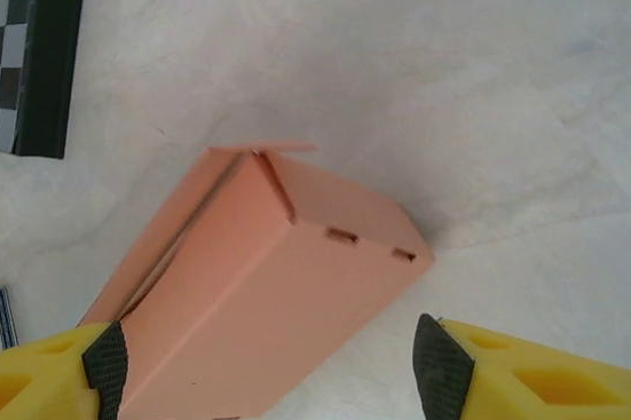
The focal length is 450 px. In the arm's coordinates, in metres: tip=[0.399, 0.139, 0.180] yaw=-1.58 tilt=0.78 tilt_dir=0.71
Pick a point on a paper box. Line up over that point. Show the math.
Paper box: at (279, 300)
Where the gripper would land: (447, 266)
Gap right in the image ~ -0.044 m
Gap up in the image ~ -0.005 m
Image right, in the arm's axes = (cos(yaw), sin(yaw)) = (cos(-1.58), sin(-1.58)) = (-0.009, -1.000)
Image up, in the arm's axes = (-sin(yaw), cos(yaw)) = (1.000, -0.009)
Move = gap right * image right + gap up * image up = -0.044 * (-0.009, -1.000) + (-0.005) * (1.000, -0.009) = (-0.005, 0.044) m
Goal = tip + move = (0.399, 0.139) + (-0.005, 0.044) = (0.394, 0.183) m
Distance to move = sqrt((-0.005)**2 + 0.044**2) = 0.044 m
Lined up before the move (within 0.02 m)? 0.044 >= 0.02, so no
